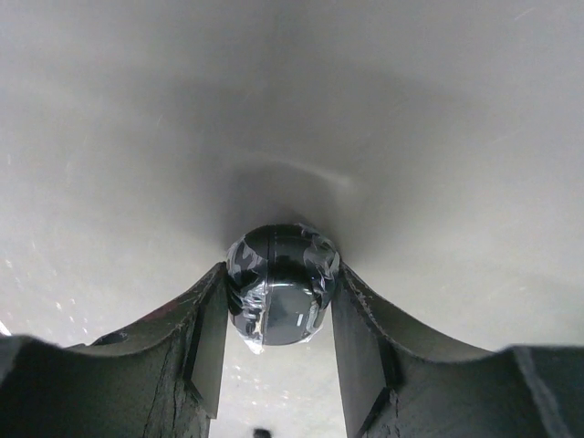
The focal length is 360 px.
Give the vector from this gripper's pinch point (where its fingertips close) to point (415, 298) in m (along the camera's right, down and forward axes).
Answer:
(0.057, 0.013, 0.006)

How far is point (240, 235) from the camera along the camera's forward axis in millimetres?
146

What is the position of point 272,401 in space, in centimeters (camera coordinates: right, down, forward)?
(-1.6, 14.6, 28.9)

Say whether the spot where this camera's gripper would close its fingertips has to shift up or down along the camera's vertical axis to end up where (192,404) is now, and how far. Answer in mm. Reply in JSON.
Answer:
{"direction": "down", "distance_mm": 22}

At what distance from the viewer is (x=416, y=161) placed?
0.106 metres

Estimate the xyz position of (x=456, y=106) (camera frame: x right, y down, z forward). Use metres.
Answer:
(0.043, -0.030, 0.092)

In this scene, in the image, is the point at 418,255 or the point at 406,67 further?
the point at 418,255

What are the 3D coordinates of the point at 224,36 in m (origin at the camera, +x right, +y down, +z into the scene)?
(-0.017, -0.047, 0.090)

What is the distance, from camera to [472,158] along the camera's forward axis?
0.101 metres

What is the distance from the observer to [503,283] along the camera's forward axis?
0.450 ft

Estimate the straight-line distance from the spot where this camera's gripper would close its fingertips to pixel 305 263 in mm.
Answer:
33

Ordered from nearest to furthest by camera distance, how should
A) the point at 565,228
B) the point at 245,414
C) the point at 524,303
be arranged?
1. the point at 565,228
2. the point at 524,303
3. the point at 245,414

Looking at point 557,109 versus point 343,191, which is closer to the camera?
point 557,109

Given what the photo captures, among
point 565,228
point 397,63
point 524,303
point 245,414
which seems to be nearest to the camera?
point 397,63

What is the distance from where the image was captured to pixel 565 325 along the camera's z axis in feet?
0.490

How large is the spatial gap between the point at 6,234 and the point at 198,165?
4.98 inches

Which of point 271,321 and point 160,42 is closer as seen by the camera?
point 160,42

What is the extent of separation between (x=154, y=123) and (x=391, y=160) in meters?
0.075

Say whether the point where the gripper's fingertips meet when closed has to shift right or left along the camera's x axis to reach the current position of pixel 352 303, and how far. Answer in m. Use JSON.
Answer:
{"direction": "right", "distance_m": 0.021}

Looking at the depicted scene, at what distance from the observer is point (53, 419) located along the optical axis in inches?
1.53

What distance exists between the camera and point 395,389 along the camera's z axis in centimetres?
6.3

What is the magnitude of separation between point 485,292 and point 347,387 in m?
0.073

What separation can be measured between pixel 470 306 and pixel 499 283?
19 millimetres

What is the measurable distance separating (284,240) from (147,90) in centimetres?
6.2

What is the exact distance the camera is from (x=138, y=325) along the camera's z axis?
0.084 metres

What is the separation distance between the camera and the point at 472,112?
0.092 metres

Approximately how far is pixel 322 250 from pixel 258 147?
0.134ft
